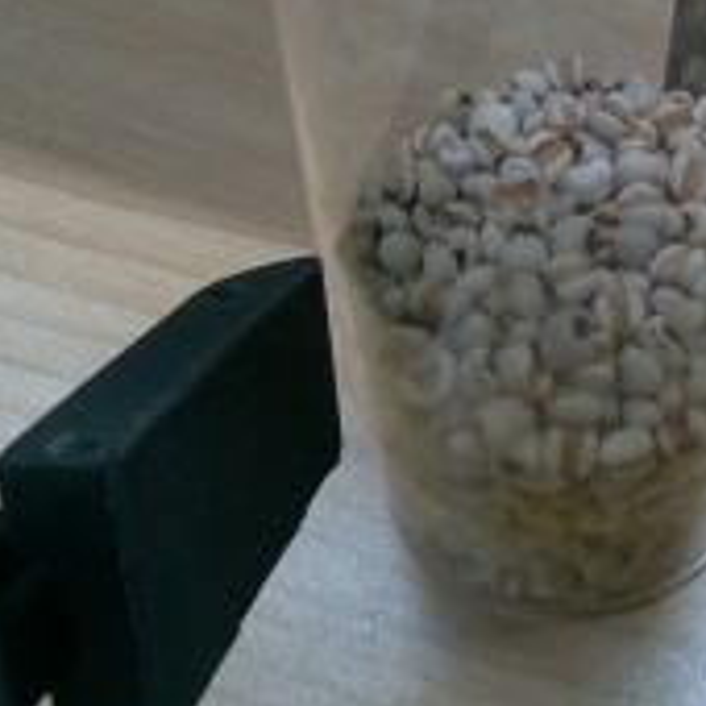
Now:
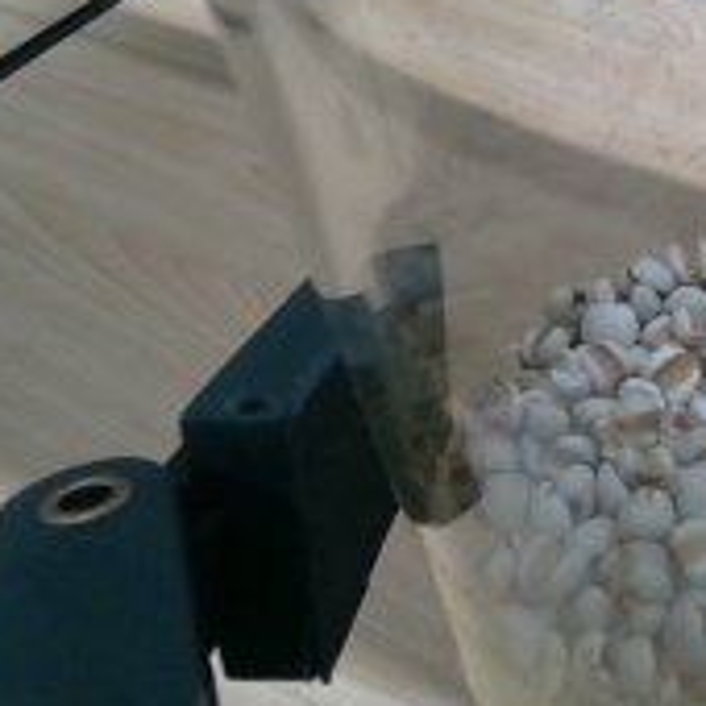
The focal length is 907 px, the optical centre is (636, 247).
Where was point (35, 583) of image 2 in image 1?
on the gripper
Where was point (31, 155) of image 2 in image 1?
out of view
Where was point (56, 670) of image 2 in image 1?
on the gripper
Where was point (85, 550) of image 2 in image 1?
on the gripper
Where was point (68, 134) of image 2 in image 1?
out of view
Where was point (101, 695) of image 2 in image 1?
on the gripper
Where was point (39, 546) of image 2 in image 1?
on the gripper
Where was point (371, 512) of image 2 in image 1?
on the gripper
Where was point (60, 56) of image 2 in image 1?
out of view
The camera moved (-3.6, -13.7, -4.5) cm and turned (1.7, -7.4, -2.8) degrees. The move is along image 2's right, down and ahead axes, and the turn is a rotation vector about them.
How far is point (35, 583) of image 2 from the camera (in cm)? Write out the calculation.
Match in image 1: it moves with the camera, so can't triangulate
Depth by eye ≈ 5.5 cm
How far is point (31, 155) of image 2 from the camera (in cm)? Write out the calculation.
Match in image 1: out of view, so can't triangulate
Depth by eye ≈ 39.2 cm
